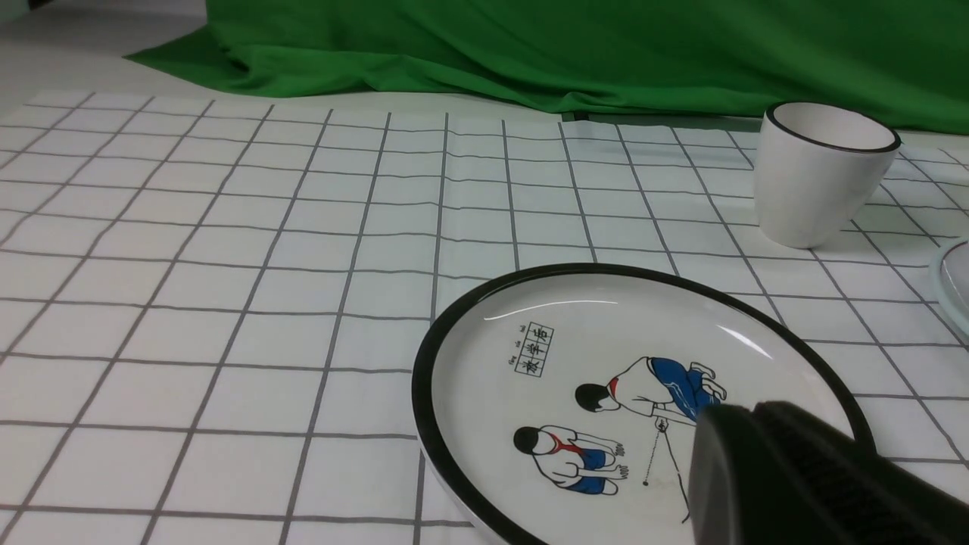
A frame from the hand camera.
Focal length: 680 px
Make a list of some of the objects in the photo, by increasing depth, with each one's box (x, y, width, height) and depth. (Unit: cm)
white plate: [412, 264, 462, 281]; 29.8 cm
white cup: [754, 102, 147, 146]; 39.0 cm
green cloth: [129, 0, 840, 133]; 60.5 cm

